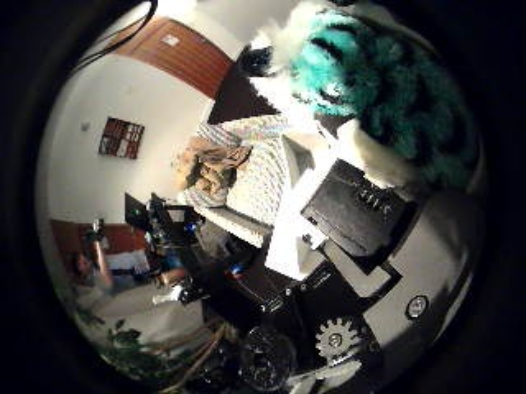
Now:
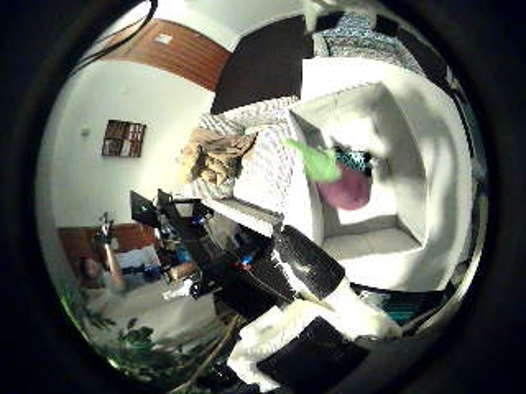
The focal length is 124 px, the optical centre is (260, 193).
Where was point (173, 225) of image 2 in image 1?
[165, 230]
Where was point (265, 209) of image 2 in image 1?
[256, 220]
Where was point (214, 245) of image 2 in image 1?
[204, 253]
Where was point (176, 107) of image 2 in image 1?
[176, 112]
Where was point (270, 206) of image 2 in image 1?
[260, 217]
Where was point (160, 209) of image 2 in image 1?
[152, 213]
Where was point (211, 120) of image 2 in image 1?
[209, 130]
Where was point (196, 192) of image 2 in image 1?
[189, 199]
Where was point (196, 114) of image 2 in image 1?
[195, 120]
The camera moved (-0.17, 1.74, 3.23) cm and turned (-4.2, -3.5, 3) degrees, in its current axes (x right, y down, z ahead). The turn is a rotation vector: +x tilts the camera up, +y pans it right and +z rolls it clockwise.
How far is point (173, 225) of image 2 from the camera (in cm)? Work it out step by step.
Match in image 1: (165, 230)
Lens distortion: too large to triangulate
Depth ≈ 74.3 cm
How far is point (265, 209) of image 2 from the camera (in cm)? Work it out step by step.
Match in image 1: (256, 220)
Lens distortion: small
Corrected for the turn = (256, 220) rotated by (4.2, 3.5, -3) degrees = (265, 211)
Disparity in y = 211 - 209 = 2 px, too small to triangulate
Depth ≈ 82.8 cm
